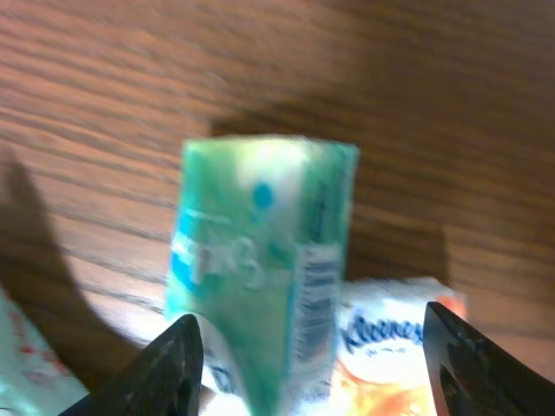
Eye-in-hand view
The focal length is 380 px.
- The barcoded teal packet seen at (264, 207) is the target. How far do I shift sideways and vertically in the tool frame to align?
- It's 0.4 in to the left and 1.3 in up.
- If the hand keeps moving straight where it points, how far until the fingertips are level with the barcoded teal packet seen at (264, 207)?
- I'd say 0.5 in.
